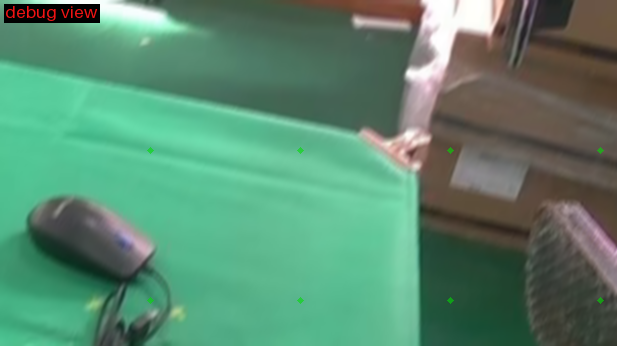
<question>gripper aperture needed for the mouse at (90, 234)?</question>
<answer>2.1in.</answer>
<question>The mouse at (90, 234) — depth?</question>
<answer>27.6in.</answer>
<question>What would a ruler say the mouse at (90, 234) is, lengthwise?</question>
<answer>4.0in.</answer>
